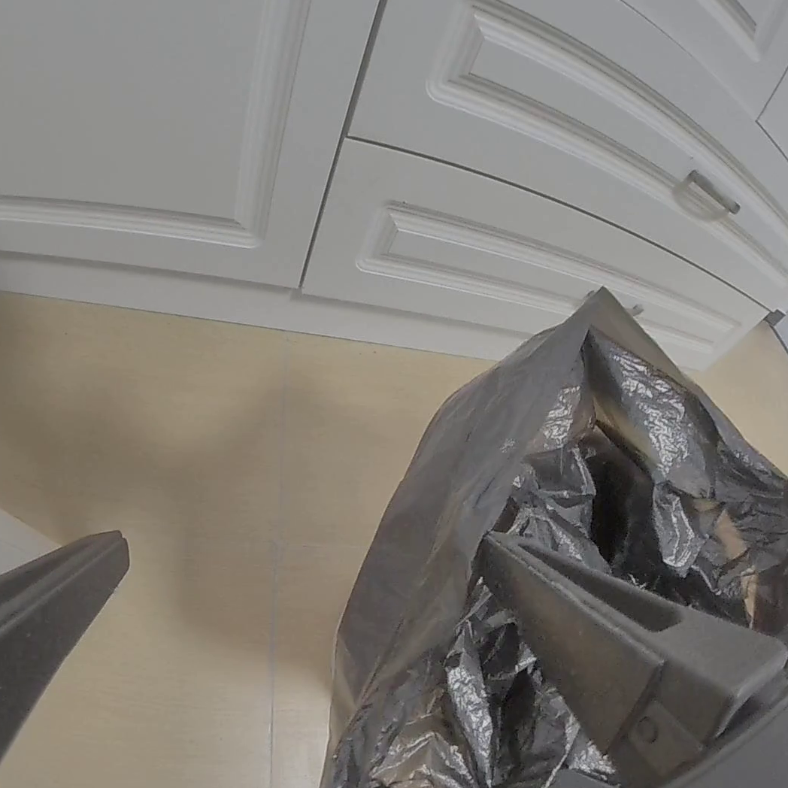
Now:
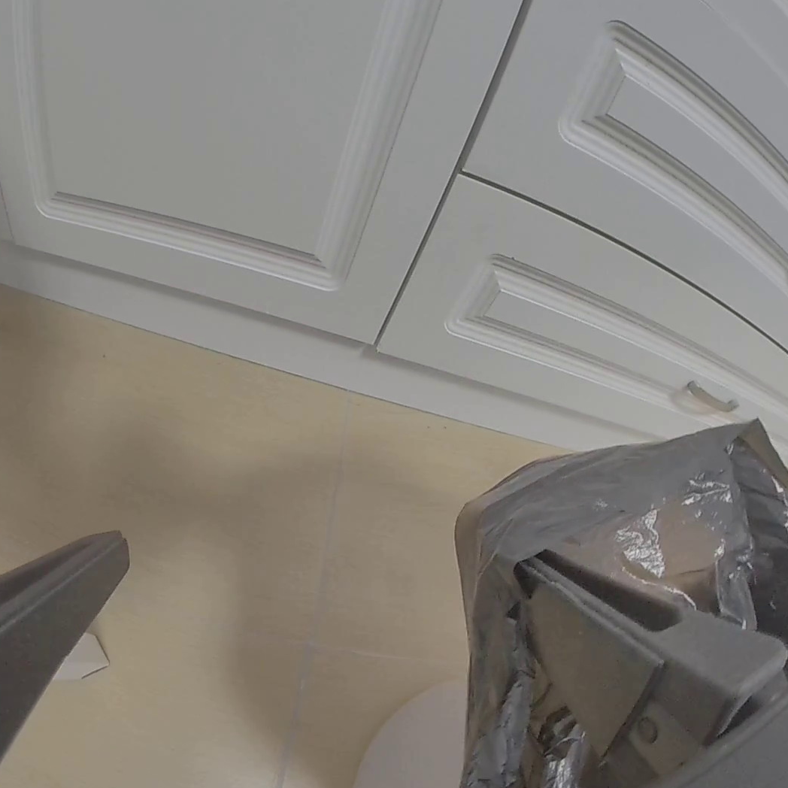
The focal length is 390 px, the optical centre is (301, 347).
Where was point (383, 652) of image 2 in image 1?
[339, 545]
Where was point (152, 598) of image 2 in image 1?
[144, 529]
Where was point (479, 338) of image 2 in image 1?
[388, 272]
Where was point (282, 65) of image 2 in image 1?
[182, 65]
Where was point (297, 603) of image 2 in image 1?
[263, 513]
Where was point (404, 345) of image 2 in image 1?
[325, 286]
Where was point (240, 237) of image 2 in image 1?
[168, 213]
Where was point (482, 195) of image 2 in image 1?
[369, 153]
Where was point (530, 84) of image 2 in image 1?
[398, 55]
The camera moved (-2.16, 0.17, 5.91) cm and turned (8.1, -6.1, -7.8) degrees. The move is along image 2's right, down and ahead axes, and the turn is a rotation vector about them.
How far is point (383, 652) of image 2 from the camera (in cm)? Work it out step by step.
Same point in image 1: (339, 545)
Lens distortion: too large to triangulate
Estimated depth ≈ 25.6 cm
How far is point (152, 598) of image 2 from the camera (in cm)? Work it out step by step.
Same point in image 1: (144, 529)
Lens distortion: too large to triangulate
Estimated depth ≈ 25.3 cm
